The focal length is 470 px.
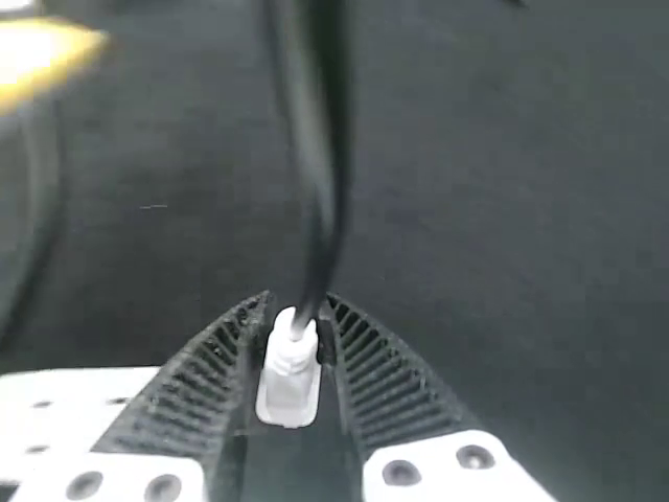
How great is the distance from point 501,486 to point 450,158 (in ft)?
0.460

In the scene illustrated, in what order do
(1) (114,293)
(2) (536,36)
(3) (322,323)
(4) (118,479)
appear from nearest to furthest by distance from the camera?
1. (4) (118,479)
2. (3) (322,323)
3. (1) (114,293)
4. (2) (536,36)

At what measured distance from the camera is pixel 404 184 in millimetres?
180

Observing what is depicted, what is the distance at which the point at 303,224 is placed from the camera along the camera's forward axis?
173 millimetres

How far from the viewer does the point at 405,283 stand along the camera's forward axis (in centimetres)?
17.0

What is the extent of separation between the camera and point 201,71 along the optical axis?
0.188m

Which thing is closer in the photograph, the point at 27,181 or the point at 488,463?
the point at 488,463

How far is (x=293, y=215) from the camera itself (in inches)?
6.85

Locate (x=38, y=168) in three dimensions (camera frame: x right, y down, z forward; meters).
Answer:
(-0.105, -0.027, 0.173)

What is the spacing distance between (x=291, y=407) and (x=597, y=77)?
0.598 feet

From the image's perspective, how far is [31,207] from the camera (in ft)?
0.554

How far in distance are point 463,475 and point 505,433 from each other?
0.106m

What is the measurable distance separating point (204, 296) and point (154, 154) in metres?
0.058

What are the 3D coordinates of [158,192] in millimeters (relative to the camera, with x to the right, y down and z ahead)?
(-62, -19, 173)

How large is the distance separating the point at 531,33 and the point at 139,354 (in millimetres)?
200

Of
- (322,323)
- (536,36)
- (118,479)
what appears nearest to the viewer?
(118,479)

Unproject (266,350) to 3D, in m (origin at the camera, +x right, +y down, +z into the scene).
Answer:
(-0.016, 0.026, 0.117)

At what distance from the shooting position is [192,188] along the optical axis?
6.87 inches

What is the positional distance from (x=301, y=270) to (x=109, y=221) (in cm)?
7.1

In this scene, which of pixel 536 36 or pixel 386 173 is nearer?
pixel 386 173

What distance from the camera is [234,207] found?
0.174 m

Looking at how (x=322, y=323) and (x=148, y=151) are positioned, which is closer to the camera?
(x=322, y=323)

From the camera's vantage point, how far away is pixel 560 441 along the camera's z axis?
0.520 feet
